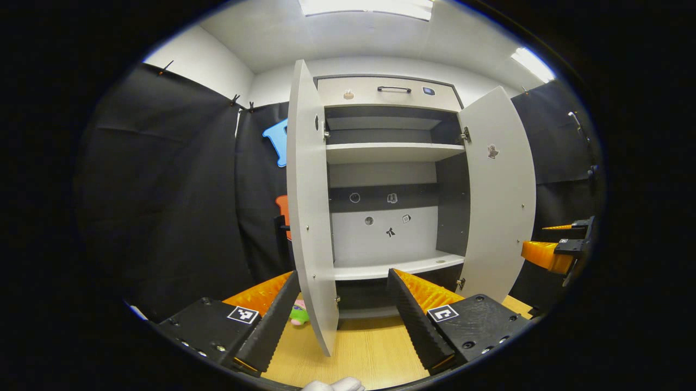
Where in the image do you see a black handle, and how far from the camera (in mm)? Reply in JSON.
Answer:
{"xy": [389, 89], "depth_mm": 438}

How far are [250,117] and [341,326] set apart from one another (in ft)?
4.277

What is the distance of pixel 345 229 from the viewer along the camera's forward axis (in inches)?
27.98

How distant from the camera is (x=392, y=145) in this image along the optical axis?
0.442m

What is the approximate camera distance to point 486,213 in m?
0.376

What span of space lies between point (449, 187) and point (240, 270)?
43.33 inches

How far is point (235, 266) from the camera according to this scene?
71.5 centimetres

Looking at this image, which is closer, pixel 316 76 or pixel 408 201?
pixel 316 76

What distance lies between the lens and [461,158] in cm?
49.5

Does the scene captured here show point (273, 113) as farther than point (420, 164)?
Yes

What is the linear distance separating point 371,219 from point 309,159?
1.633 ft

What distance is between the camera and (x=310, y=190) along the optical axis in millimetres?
279

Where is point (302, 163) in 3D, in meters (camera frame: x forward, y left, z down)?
(0.241, 0.062, -0.057)

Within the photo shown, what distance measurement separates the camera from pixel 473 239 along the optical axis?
16.87 inches

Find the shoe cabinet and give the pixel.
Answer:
(383,163)

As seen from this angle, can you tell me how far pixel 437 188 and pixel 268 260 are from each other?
948mm

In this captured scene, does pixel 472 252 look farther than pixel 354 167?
No

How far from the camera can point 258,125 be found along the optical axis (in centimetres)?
85.8

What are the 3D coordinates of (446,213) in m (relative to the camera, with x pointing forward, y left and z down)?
(0.633, -0.415, 0.070)
